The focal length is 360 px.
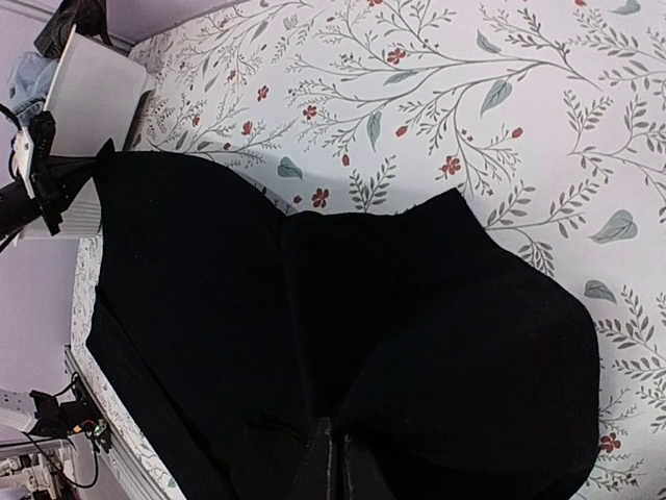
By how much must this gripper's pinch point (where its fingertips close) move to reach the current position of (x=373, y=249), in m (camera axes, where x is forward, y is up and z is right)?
(0.131, 0.052, 0.023)

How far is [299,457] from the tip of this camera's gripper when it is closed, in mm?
218

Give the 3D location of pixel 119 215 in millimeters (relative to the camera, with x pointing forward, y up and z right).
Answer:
(437, 47, -304)

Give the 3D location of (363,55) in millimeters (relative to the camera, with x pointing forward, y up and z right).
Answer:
(271, 163, 24)

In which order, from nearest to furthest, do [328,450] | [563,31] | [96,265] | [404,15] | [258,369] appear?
[328,450] < [563,31] < [404,15] < [258,369] < [96,265]

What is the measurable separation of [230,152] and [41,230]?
34.6 cm

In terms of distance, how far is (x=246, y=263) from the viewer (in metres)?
0.315

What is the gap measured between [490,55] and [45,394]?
0.847m

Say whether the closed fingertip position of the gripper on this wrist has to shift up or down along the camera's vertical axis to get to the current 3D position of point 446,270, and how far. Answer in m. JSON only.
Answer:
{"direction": "up", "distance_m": 0.039}

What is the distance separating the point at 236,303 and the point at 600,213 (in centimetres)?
30.3

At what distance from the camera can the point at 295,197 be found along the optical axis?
29.8 centimetres

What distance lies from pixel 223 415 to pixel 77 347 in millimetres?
541

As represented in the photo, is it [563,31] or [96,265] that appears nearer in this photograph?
[563,31]

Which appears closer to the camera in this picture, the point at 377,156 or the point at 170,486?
the point at 377,156

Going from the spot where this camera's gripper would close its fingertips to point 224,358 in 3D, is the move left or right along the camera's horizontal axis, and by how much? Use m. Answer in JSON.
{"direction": "left", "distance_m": 0.111}

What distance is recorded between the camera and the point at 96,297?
20.47 inches

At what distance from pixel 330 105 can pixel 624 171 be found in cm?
23.1

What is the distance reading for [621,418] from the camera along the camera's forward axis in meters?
0.150

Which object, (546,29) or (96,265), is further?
(96,265)

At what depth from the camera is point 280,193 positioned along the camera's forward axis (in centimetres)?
30.8

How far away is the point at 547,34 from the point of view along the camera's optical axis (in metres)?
0.189

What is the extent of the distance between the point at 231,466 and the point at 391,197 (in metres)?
0.311

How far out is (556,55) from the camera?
18.6cm

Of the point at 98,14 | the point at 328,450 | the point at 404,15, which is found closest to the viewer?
the point at 328,450

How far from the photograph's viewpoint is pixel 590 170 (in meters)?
0.176

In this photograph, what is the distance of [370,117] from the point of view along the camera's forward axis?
0.864 ft

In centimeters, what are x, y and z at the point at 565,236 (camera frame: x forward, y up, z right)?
(18.3, 0.7, 13.9)
